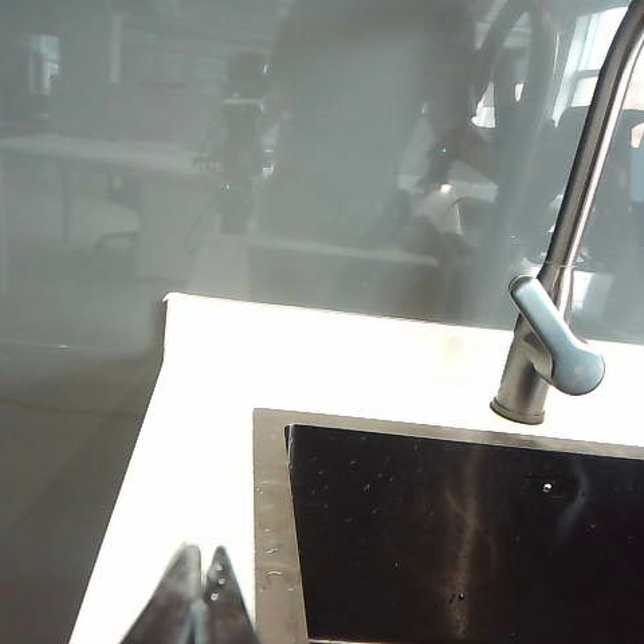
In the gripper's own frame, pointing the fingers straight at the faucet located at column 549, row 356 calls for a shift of 22.8 centimetres to the right and 17.4 centimetres down.
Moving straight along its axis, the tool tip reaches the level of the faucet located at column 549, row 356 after 34.2 centimetres.
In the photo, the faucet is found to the right of the gripper.
